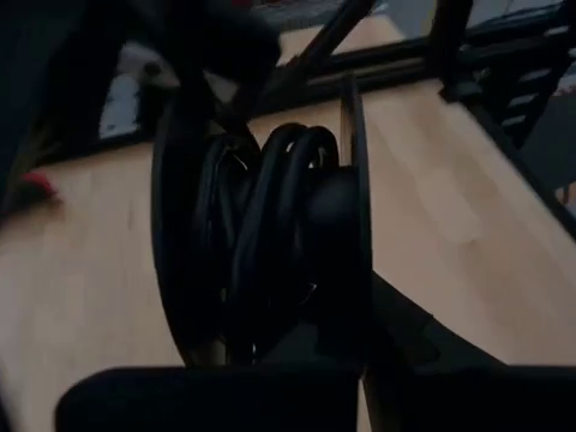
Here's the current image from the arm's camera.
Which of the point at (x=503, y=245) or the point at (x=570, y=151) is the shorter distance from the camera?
the point at (x=503, y=245)

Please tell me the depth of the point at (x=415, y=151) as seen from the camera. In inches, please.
approximately 17.6in

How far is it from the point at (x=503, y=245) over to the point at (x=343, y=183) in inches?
approximately 13.2in

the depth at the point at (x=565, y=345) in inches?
approximately 11.9in

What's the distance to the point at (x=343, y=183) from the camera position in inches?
approximately 3.7in

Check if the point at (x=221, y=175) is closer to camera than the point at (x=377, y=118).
yep

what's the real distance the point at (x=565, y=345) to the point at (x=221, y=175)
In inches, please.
approximately 13.4in

